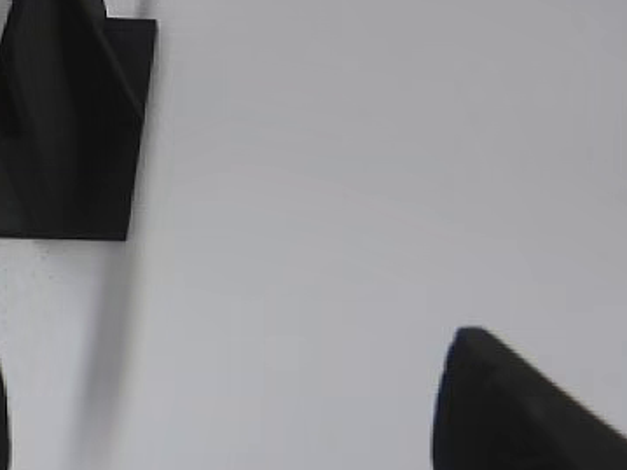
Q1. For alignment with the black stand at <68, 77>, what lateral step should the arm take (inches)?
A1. left: 2.7 in

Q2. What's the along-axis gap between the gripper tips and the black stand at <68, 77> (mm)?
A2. 308 mm

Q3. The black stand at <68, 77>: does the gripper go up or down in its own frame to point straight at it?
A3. down

